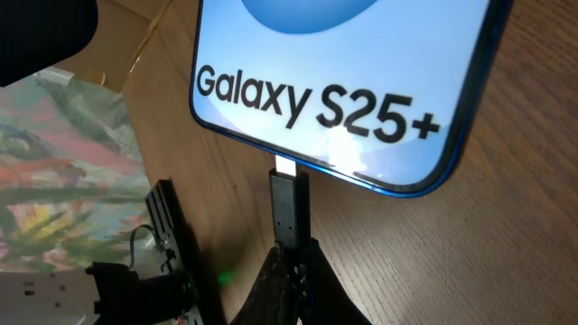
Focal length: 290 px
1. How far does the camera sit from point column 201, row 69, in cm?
~9.3 centimeters
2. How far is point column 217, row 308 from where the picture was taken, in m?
~0.427 meters
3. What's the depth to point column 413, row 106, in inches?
~2.5 inches
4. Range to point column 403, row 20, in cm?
~6.2 centimeters
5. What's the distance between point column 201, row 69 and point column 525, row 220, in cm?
~26.6 centimeters
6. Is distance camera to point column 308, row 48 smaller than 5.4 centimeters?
Nope
